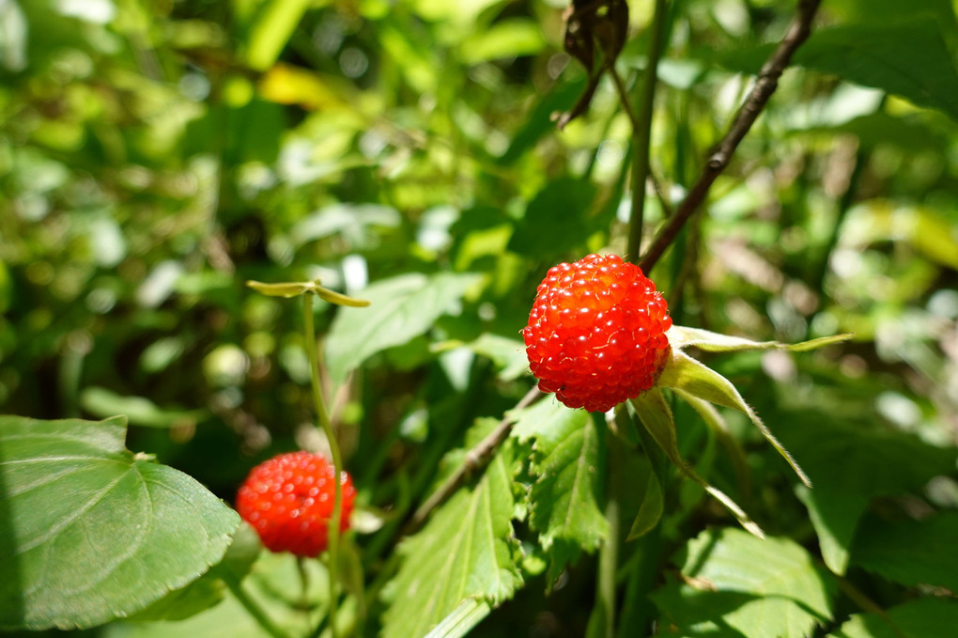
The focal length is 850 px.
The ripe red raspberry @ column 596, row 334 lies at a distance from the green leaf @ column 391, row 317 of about 1.7 inches.
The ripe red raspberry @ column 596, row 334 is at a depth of 3.4 inches.
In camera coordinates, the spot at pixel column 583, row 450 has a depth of 3.9 inches.
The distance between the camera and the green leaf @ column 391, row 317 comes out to 4.8 inches.
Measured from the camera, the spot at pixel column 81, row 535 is 3.2 inches away.
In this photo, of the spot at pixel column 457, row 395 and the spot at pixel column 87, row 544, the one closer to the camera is the spot at pixel column 87, row 544.
